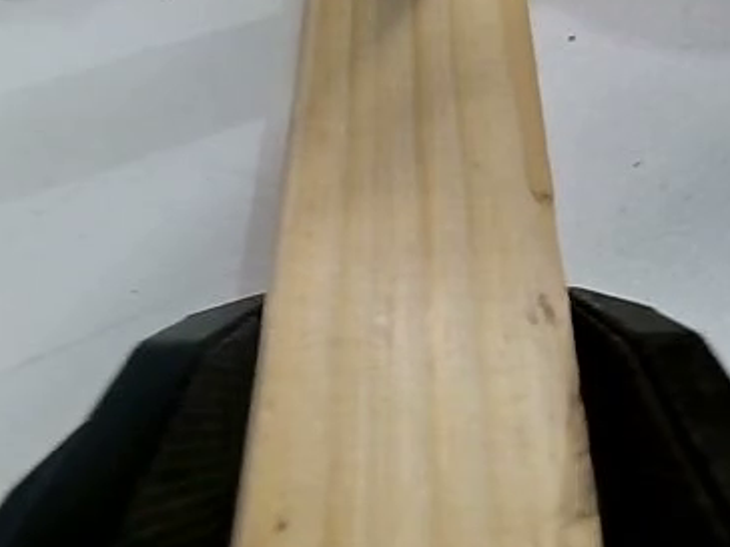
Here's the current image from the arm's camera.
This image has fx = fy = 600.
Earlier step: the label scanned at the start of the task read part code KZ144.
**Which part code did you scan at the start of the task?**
Part code KZ144

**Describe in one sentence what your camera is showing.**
A pale wooden piece with visible grain runs up the middle of the view between two black gripper fingers, in front of a whitish surface with a few dark specks.

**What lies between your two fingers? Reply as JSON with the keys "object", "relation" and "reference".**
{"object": "wooden piece", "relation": "between", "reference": "gripper fingers"}

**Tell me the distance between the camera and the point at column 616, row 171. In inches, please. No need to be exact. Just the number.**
4

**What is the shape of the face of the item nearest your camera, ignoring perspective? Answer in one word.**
Rectangular

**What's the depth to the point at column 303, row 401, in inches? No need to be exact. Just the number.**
3

